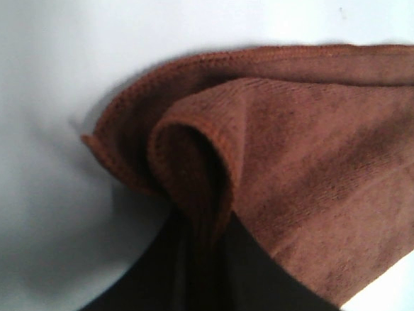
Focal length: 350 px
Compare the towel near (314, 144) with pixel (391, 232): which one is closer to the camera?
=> The nearer one is the towel near (314, 144).
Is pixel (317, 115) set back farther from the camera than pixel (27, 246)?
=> Yes
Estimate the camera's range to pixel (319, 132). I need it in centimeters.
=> It's about 16.2 cm away.
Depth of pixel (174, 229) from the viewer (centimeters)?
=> The camera is 9.7 cm from pixel (174, 229).
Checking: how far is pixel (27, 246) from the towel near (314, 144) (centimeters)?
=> About 12.1 cm apart.
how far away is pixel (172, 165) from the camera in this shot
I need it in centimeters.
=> The depth is 10.6 cm.
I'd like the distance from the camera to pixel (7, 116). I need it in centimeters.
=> Approximately 8.6 cm.
